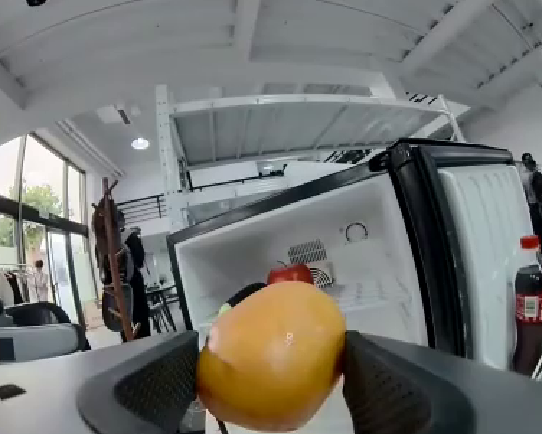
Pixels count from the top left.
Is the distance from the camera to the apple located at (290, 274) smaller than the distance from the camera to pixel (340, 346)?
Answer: no
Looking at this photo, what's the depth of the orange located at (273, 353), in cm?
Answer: ~7.6 centimetres
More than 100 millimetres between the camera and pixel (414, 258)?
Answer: yes
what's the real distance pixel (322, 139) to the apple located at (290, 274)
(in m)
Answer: ~1.387 metres
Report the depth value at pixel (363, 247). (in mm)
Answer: ~447 millimetres
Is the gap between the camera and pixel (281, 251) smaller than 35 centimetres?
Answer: no
